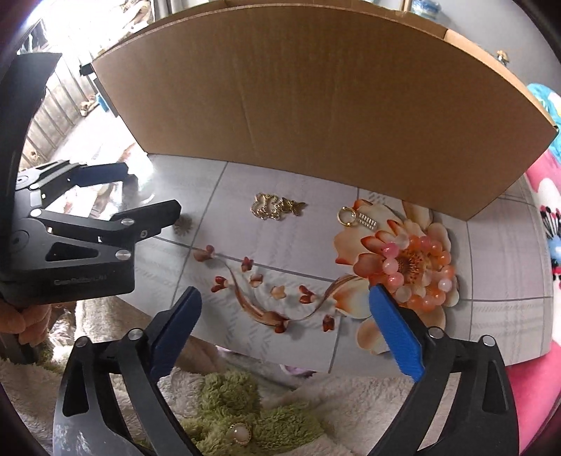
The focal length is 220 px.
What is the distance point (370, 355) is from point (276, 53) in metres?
0.153

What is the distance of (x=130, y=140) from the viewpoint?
0.575 ft

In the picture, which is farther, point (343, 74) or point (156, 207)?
point (156, 207)

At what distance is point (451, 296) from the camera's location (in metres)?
0.106

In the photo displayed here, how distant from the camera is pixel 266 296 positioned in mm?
114

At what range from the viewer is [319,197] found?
13.8cm

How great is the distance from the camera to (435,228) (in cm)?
12.7

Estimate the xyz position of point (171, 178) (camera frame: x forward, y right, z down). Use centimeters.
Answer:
(15.1, -9.1, -4.2)

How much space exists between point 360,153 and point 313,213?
1.85 inches

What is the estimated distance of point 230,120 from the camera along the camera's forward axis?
0.111 m

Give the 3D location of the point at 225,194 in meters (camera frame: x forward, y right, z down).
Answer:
(0.142, -0.041, -0.024)

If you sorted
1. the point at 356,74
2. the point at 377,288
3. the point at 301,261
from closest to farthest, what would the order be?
1. the point at 356,74
2. the point at 377,288
3. the point at 301,261

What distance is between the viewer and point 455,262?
0.116 metres

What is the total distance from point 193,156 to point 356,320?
16.5 cm

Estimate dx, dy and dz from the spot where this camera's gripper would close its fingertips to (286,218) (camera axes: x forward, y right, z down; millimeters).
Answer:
(4, -1, -44)

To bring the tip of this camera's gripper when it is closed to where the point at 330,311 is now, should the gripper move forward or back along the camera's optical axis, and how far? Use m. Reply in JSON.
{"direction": "back", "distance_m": 0.020}

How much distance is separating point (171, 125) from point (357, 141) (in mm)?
122

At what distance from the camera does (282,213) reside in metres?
0.134

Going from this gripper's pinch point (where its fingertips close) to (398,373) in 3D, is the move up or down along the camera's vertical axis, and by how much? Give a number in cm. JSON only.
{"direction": "down", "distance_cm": 4.5}

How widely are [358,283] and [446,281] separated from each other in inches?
2.32

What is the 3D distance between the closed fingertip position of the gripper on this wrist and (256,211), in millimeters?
53

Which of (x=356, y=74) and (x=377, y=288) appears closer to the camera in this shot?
(x=356, y=74)

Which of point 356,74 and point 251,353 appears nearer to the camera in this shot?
point 356,74

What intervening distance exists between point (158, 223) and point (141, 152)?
0.363 feet

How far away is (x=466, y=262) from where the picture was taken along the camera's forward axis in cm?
11.5

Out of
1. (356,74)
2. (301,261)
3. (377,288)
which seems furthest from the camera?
(301,261)

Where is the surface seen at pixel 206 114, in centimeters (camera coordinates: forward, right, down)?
(11.0, -4.8, -6.9)
